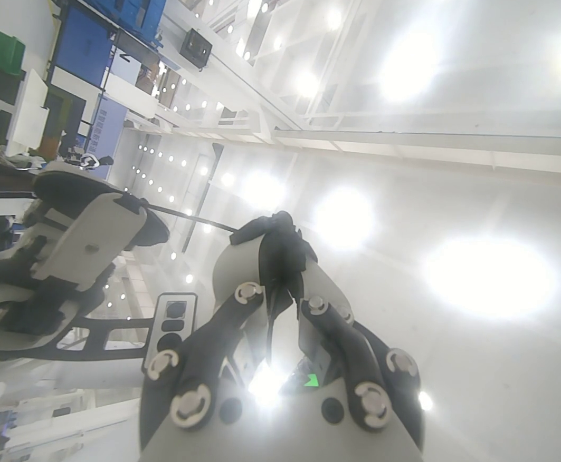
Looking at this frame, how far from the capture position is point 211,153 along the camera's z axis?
9.206 meters

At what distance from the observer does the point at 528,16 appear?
4.604 meters

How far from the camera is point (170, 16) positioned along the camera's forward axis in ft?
18.489

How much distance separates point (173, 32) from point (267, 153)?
3.950m

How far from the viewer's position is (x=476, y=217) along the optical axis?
4.871 metres

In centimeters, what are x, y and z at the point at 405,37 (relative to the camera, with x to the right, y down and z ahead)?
(316.6, -486.5, 612.4)

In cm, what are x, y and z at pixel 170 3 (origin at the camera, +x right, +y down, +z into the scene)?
(-239.1, -494.2, 550.2)

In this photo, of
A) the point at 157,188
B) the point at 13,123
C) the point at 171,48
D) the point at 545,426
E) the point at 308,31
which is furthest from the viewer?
the point at 157,188

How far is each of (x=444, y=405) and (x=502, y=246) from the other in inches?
137.53

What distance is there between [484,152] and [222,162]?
780.4 centimetres

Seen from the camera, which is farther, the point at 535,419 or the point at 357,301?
the point at 357,301

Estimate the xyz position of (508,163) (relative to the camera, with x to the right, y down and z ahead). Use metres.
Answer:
(4.453, -1.311, 4.525)

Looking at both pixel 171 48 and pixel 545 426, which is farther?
pixel 171 48

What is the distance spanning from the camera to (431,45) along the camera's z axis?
5712mm

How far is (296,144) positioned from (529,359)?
7.617 meters

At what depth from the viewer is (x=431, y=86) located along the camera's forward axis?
5636 mm

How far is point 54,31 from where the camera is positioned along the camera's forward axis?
17.222 feet

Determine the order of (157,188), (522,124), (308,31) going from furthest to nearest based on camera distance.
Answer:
(157,188), (308,31), (522,124)

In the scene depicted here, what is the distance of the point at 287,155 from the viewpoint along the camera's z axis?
866.8 centimetres

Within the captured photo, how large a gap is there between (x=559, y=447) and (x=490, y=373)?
1.221m

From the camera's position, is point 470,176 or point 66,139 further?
point 470,176

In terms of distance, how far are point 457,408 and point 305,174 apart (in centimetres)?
718.4

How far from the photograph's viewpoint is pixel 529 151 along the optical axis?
4.102 metres
